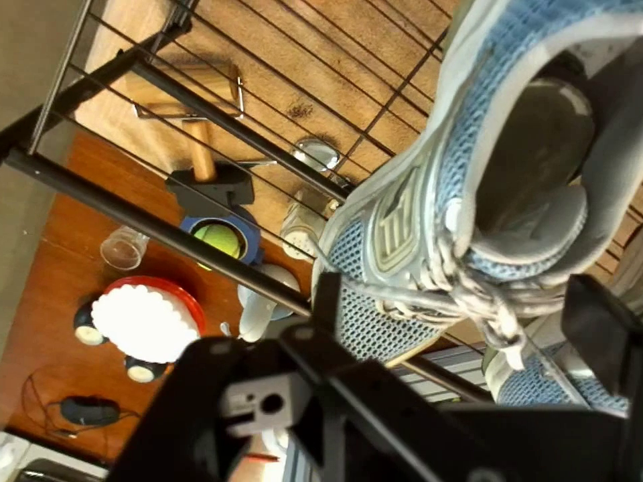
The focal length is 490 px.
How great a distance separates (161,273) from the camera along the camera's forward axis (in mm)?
754

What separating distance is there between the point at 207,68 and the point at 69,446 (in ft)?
2.881

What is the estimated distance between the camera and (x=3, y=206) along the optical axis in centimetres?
167.7

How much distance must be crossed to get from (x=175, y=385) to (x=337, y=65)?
502mm

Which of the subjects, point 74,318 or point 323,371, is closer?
point 323,371

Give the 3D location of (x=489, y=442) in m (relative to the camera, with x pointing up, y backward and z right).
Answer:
(-0.036, -0.084, 0.030)

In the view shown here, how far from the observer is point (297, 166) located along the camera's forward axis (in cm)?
47.1

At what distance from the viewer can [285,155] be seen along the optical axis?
46.7 centimetres

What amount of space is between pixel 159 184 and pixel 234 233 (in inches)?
4.55

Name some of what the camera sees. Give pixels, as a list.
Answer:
- shoe (443, 181)

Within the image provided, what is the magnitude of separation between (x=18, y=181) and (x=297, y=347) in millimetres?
1782

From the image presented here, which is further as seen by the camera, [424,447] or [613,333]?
[613,333]

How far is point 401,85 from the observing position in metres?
0.514

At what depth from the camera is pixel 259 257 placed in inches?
27.89

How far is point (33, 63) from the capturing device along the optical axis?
1368 mm

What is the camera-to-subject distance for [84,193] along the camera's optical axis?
0.987 feet

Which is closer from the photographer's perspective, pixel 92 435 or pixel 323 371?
pixel 323 371

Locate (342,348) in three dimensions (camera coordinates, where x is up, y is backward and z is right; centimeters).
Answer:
(-2.5, -11.3, 0.5)
